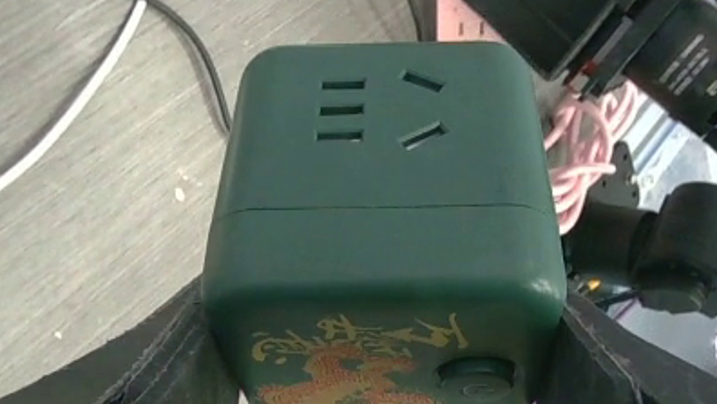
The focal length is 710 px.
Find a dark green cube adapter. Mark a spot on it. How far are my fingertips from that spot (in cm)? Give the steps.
Where the fingertips would meet: at (385, 281), depth: about 14.9 cm
Dark green cube adapter: at (386, 270), depth: about 10.3 cm
Ahead = object depth - fingertip depth = 10.3 - 14.9 = -4.6 cm
Right of the fingertips: about 0.1 cm
Down from the fingertips: about -0.7 cm
Total distance = sqrt(ahead^2 + right^2 + down^2) = sqrt((-4.6)^2 + 0.1^2 + (-0.7)^2) = 4.7 cm
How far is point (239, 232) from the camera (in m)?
0.107
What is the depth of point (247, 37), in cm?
35.3
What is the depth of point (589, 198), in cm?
57.6
